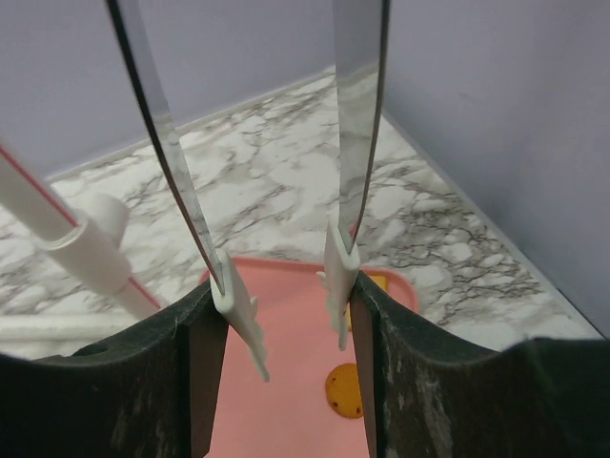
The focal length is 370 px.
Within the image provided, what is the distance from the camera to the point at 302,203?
0.450 metres

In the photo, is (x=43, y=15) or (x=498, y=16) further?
(x=43, y=15)

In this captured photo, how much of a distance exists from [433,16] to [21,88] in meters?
0.506

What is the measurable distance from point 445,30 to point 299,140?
0.219 m

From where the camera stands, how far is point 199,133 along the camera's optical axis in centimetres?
56.0

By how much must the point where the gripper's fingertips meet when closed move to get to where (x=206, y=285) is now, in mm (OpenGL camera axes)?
(-30, 1, 19)

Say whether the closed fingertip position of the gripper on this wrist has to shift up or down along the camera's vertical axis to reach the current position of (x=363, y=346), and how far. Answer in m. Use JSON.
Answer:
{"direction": "down", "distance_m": 0.020}

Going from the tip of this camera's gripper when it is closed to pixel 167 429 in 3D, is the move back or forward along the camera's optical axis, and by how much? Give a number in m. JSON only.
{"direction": "back", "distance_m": 0.066}

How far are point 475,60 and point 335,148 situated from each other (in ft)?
0.626

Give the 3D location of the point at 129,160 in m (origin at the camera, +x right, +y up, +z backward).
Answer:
(-0.263, 0.104, -0.547)

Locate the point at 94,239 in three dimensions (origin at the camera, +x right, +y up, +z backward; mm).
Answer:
(-140, -5, -243)

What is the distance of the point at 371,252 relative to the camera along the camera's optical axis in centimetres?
39.6

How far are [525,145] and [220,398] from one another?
0.369 meters

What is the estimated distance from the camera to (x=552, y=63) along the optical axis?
11.72 inches

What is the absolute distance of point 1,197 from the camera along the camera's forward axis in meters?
0.197

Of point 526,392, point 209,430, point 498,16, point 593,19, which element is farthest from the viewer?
point 498,16

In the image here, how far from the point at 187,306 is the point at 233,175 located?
1.327 feet

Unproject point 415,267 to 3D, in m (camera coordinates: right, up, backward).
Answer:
(0.108, -0.036, -0.378)

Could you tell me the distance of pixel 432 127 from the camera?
0.492 meters

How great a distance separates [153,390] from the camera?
76mm

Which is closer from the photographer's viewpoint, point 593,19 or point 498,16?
point 593,19

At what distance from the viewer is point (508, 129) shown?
371mm

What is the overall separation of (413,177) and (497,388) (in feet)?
1.396

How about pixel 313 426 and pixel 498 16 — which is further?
pixel 498 16

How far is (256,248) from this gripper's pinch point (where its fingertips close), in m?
0.276

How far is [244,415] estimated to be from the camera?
0.316 m

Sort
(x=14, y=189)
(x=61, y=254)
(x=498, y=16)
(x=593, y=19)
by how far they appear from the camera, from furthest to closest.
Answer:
(x=498, y=16)
(x=593, y=19)
(x=61, y=254)
(x=14, y=189)
